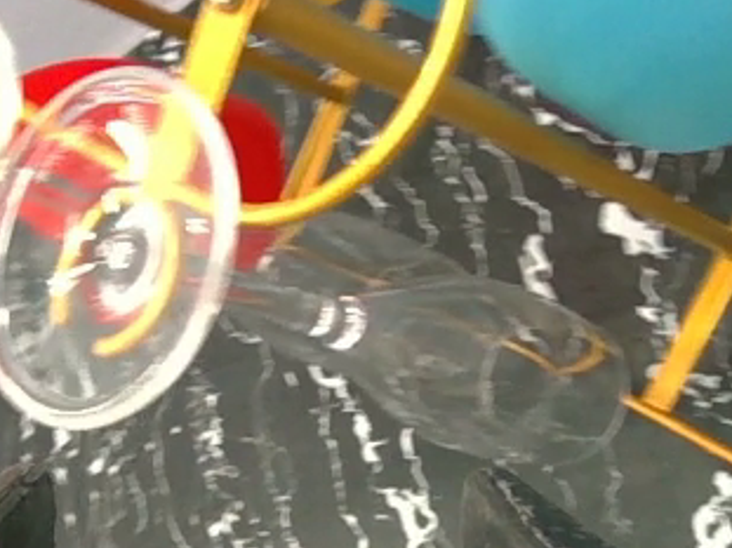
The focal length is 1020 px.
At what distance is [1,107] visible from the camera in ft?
0.74

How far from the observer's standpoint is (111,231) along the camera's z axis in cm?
19.7

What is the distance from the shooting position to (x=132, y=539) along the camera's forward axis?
0.66m

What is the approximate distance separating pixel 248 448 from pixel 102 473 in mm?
141

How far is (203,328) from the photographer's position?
177mm

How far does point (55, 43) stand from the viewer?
754 mm

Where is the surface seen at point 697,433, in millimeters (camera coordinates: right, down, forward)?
(144, 70, 449)

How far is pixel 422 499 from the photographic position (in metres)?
0.54

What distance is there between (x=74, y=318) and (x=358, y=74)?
79mm

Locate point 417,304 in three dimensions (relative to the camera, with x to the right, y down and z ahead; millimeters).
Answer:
(13, 9, 271)

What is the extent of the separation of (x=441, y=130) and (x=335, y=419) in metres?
0.17

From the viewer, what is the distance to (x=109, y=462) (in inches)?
27.28

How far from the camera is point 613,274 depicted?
19.57 inches

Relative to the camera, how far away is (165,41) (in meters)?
0.73

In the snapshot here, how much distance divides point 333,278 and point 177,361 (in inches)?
3.02

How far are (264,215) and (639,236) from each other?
344mm

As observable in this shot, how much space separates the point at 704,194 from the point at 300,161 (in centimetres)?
24.3

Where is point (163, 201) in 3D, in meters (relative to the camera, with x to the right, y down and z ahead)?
(-0.038, -0.013, 0.189)
